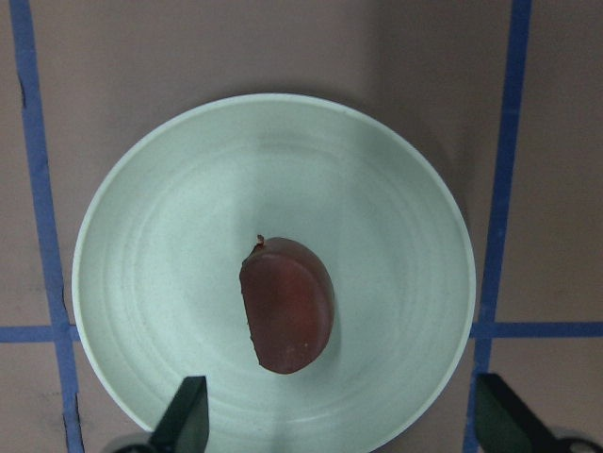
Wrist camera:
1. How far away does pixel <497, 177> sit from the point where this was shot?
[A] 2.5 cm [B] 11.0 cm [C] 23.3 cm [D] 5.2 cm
C
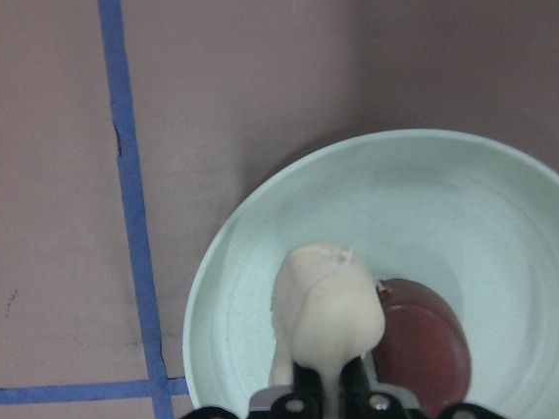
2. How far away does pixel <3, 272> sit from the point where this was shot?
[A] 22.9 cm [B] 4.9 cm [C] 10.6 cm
A
